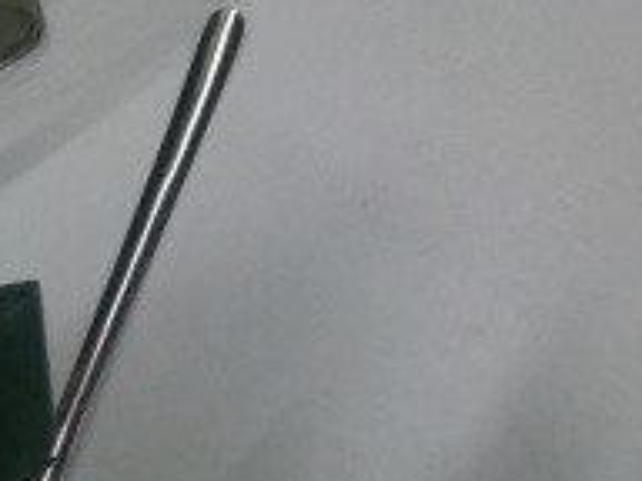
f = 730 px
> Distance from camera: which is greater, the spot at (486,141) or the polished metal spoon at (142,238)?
The spot at (486,141).
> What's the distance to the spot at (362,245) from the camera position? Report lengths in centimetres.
16.4 centimetres.
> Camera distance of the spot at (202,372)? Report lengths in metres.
0.143 metres.
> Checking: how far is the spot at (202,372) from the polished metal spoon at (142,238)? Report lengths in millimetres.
35 millimetres.
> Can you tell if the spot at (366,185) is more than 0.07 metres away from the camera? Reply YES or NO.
YES.
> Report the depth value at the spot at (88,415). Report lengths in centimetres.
13.6 centimetres.
